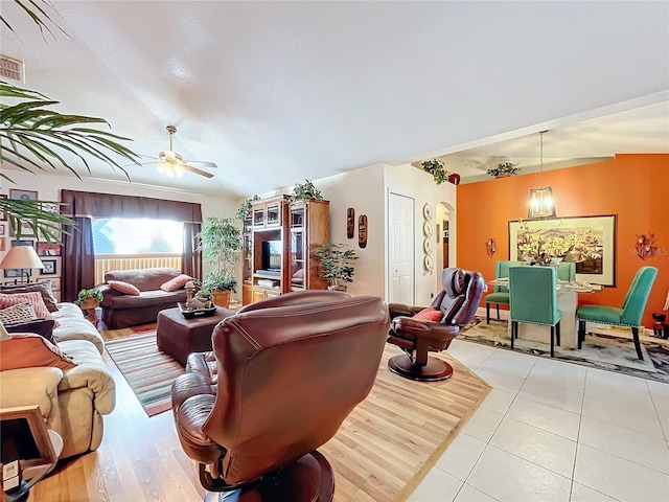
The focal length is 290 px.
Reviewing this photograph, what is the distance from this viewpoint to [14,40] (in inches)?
109

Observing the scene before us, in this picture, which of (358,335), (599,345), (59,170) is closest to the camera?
(358,335)

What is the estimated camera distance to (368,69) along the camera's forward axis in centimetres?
261

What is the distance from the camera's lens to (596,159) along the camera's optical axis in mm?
4445

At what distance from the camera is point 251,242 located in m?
5.59

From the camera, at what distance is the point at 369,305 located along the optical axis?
1.17 metres

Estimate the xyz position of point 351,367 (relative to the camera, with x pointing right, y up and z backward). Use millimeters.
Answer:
(69, -469, -1173)

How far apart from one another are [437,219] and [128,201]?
19.9ft

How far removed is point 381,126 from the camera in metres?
3.34

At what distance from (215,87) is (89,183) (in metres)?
3.67

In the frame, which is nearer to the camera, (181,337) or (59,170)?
(181,337)

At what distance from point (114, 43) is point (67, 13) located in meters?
0.37

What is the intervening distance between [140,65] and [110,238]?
3633mm

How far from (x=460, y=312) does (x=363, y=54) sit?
2.38 metres

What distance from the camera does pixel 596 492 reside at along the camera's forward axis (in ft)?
4.98

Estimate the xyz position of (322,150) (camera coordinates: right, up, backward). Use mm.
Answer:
(-169, 1418, -4094)

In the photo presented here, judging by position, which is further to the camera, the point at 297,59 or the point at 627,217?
the point at 627,217

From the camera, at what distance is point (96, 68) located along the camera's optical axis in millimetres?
3268

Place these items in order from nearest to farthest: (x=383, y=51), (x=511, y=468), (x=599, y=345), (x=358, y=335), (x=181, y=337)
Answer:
(x=358, y=335)
(x=511, y=468)
(x=383, y=51)
(x=181, y=337)
(x=599, y=345)

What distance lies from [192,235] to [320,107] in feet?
14.6

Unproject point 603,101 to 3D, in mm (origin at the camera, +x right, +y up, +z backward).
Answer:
(2305, 1276, -2494)

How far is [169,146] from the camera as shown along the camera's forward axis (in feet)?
15.7
